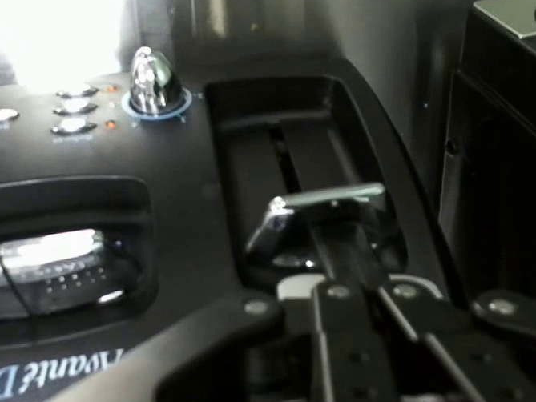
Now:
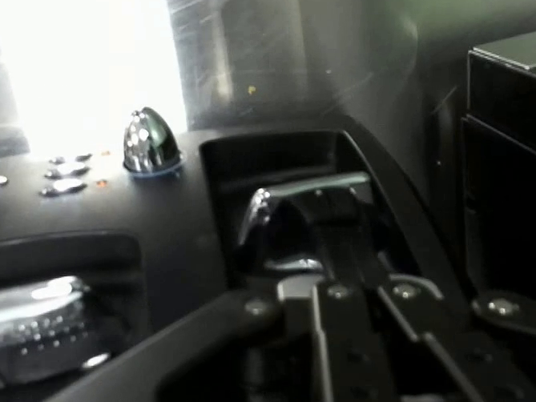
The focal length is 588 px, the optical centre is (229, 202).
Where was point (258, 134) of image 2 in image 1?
[258, 79]
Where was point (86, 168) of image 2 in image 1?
[94, 105]
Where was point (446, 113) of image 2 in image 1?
[439, 55]
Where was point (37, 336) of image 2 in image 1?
[61, 278]
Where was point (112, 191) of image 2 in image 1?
[121, 134]
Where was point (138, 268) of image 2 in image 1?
[147, 211]
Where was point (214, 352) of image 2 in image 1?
on the gripper
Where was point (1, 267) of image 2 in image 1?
[18, 204]
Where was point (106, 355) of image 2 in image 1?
[119, 293]
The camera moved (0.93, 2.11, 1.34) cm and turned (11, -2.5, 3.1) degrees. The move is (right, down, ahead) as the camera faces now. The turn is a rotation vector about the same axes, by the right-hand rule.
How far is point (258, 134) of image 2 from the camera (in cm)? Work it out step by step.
Match in image 1: (258, 79)
Lens distortion: small
Corrected for the turn = (258, 79) rotated by (-11, 2.5, -3.1) degrees = (279, 191)
Disparity in y = 191 - 134 = 57 px
Pixels from centre = 191 - 202 = -11 px
Depth = (focal length * move down - pixels from centre * move ahead) / disparity = (588 * 2.11 - (-11) * 1.34) / 57 = (1240.68 - (-14.74)) / 57 = 1255.42 / 57 = 22.0 cm
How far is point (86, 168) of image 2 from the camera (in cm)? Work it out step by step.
Match in image 1: (94, 105)
Lens distortion: small
Corrected for the turn = (94, 105) rotated by (-11, 2.5, -3.1) degrees = (120, 226)
Disparity in y = 226 - 168 = 58 px
Pixels from centre = 226 - 202 = 24 px
Depth = (focal length * move down - pixels from centre * move ahead) / disparity = (588 * 2.11 - 24 * 1.34) / 58 = (1240.68 - 32.16) / 58 = 1208.52 / 58 = 20.8 cm
